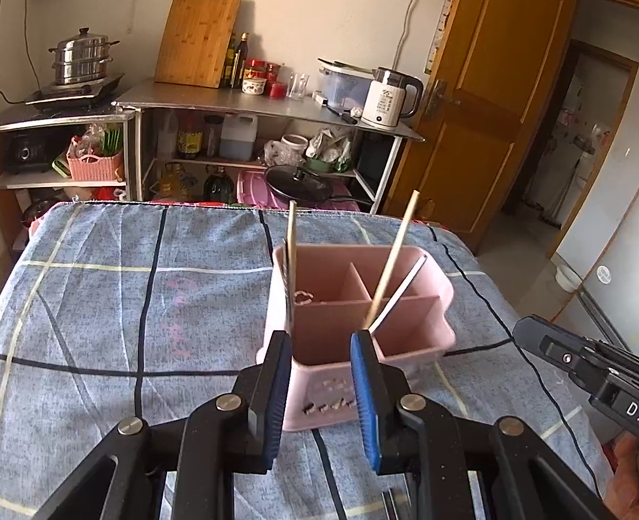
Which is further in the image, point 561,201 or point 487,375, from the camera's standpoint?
point 561,201

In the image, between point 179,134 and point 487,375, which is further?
point 179,134

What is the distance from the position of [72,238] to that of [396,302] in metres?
0.449

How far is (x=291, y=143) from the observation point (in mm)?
1473

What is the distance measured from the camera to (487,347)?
1.357 feet

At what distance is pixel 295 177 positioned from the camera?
1363 millimetres

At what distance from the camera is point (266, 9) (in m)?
1.150

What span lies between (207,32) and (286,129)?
0.635 m

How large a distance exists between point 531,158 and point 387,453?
11.483ft

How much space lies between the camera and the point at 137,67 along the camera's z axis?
3.757 ft

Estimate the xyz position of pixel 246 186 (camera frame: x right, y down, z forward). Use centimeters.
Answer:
(-32.9, -32.6, 141.6)

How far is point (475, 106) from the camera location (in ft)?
4.317

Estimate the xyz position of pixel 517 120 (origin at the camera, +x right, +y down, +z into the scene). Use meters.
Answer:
(1.064, -0.746, 1.410)

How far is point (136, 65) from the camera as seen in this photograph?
1.137 m

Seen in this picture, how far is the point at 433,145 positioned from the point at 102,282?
145.9cm

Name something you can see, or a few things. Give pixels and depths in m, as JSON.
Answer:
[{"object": "pink caddy", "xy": [360, 309], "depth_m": 0.257}, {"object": "wooden door", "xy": [488, 85], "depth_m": 1.247}, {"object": "pale metal handle", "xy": [400, 290], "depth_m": 0.244}]

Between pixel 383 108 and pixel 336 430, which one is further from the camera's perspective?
pixel 383 108

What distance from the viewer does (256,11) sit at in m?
1.145
